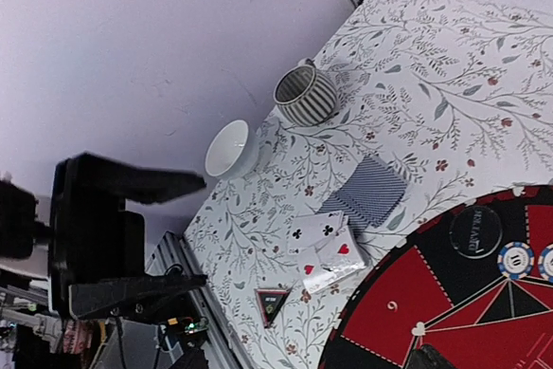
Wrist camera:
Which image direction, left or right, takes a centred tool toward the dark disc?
right

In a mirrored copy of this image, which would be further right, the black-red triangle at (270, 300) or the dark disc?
the black-red triangle

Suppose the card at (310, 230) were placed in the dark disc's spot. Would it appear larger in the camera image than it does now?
yes

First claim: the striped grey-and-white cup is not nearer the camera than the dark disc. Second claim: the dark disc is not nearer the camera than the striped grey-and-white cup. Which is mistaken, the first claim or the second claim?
the second claim

